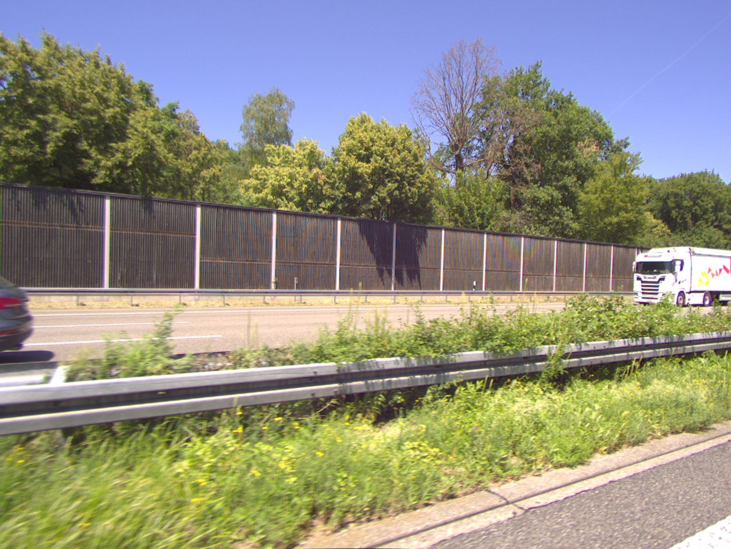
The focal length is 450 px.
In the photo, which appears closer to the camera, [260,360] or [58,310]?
[260,360]

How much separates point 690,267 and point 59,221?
123 ft

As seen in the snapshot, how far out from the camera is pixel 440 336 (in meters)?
4.89

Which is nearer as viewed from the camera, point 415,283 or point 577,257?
point 415,283

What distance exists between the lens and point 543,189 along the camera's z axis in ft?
149

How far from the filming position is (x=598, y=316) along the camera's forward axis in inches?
258

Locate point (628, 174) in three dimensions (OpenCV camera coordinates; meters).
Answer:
(24.23, -8.77, 41.68)

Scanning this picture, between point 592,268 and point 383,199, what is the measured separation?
2319 cm

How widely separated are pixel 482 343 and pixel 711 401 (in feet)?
9.16

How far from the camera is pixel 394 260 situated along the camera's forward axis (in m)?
29.0

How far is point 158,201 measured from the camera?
21.7 metres

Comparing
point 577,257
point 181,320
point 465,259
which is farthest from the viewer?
point 577,257

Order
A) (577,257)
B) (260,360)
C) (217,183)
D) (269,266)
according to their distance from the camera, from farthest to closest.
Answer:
(217,183) → (577,257) → (269,266) → (260,360)

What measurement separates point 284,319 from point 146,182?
14.7m

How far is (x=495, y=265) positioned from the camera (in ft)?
111

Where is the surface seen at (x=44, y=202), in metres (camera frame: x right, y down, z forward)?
(-13.94, -2.98, 19.37)

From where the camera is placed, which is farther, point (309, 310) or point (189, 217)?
point (189, 217)

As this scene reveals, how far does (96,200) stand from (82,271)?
10.2 ft

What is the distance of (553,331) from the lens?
221 inches

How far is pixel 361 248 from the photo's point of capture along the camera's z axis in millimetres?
27635

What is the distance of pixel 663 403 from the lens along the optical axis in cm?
495

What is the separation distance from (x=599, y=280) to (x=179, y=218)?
117 feet

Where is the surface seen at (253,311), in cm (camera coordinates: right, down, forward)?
(-407, 130, 1625)
